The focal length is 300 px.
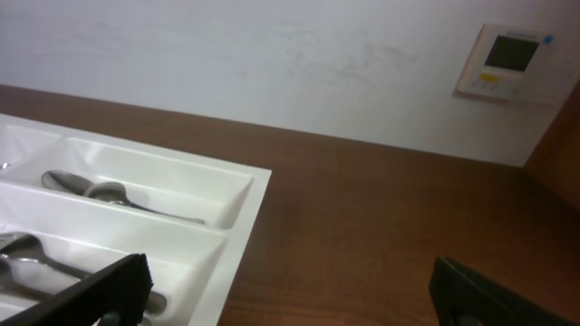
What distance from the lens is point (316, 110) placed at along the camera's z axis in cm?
60.2

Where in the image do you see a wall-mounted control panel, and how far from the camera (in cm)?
(513, 60), 54.0 cm

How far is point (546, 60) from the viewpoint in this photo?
1.768 ft

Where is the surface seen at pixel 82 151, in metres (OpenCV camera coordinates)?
(-0.261, -0.013, 0.372)

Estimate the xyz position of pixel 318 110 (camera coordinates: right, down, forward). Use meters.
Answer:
(0.064, -0.106, 0.602)

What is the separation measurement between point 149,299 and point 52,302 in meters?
0.222

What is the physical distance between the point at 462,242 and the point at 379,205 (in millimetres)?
117

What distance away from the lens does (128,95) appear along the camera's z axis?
0.592m

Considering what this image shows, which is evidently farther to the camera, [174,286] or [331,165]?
[331,165]

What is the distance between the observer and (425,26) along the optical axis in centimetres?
52.2

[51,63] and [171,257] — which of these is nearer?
[171,257]

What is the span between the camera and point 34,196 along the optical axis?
281mm

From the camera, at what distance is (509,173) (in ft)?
2.008

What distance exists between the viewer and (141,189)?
0.379m

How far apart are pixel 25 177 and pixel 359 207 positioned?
412 millimetres

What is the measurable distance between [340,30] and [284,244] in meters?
0.397

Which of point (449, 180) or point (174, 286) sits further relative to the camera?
point (449, 180)

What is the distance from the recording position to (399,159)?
581 mm
